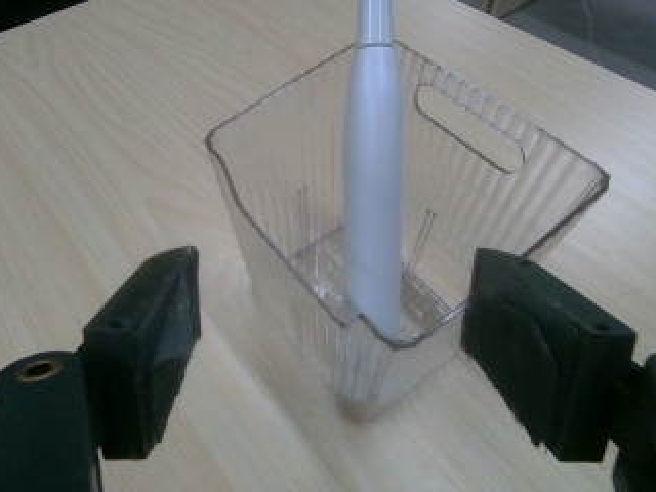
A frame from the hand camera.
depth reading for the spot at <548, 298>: 7.9 centimeters
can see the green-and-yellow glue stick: no
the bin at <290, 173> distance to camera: 21.0 centimeters
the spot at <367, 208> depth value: 17.4 centimeters
